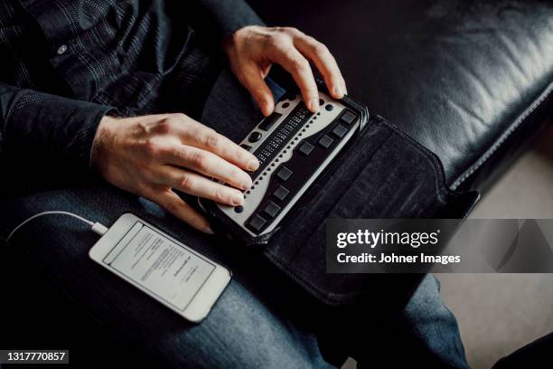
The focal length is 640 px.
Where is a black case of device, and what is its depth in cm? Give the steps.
Position in the image: (359, 195)
Edges: (280, 269), (435, 155)
Size in pixels = √((435 − 280)² + (269 − 155)²) = 192 px
Actual size ≈ 18.2 cm
Depth = focal length × actual size / size in pixels = 640 × 18.2 / 192 = 60.7 cm
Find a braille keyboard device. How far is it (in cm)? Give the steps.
Position in the image: (288, 161)
Edges: (230, 230), (344, 98)
Size in pixels = √((344 − 230)² + (230 − 98)²) = 174 px
Actual size ≈ 16.8 cm
Depth = focal length × actual size / size in pixels = 640 × 16.8 / 174 = 61.8 cm
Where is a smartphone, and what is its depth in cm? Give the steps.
Position in the image: (161, 266)
Edges: (103, 235), (217, 298)
Size in pixels = √((217 − 103)² + (298 − 235)²) = 130 px
Actual size ≈ 12.1 cm
Depth = focal length × actual size / size in pixels = 640 × 12.1 / 130 = 59.6 cm
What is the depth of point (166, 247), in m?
0.599
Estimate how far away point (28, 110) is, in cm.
61.2
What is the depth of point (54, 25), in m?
0.640
